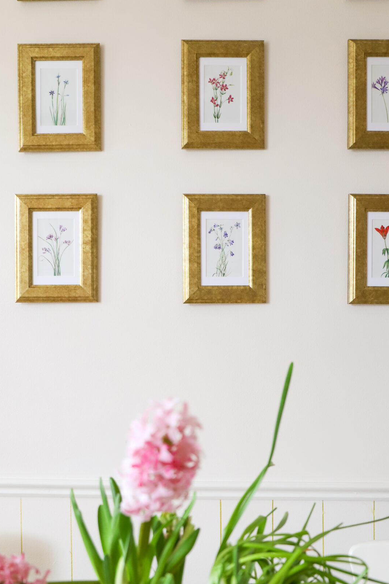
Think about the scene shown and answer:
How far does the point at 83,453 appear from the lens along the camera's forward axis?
1677 mm

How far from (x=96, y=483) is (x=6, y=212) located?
2.84 feet

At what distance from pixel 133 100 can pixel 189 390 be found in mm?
892

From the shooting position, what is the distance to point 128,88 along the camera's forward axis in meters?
1.73

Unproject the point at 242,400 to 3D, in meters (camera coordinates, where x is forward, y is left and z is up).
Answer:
(1.70, -0.14, -0.33)

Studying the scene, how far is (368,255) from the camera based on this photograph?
172 cm

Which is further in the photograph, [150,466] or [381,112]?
[381,112]

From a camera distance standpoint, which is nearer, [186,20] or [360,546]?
[360,546]

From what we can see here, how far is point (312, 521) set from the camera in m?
1.66

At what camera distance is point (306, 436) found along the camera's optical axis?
5.56ft

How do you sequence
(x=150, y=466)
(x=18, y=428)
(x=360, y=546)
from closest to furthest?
1. (x=150, y=466)
2. (x=360, y=546)
3. (x=18, y=428)

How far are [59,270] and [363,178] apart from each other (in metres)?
0.96

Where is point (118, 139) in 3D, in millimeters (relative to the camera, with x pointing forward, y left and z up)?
(1724, 229, 460)

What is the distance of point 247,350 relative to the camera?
171 centimetres

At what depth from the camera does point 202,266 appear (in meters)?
1.70

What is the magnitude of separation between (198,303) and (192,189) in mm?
343

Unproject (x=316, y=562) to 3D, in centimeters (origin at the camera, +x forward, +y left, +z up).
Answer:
(69, -15, -34)

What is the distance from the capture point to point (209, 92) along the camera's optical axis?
1.73m

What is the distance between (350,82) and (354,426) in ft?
3.39

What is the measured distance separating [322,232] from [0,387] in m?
1.09

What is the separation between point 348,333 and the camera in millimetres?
1720

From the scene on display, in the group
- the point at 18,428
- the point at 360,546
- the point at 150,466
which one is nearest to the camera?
the point at 150,466

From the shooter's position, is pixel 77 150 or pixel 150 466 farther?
pixel 77 150
